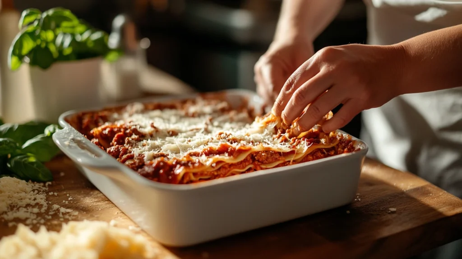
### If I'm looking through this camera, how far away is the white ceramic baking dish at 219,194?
Approximately 27.9 inches.

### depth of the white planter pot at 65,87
Approximately 41.9 inches.

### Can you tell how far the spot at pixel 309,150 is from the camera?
Approximately 31.7 inches.

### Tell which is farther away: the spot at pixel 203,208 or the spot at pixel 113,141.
The spot at pixel 113,141.

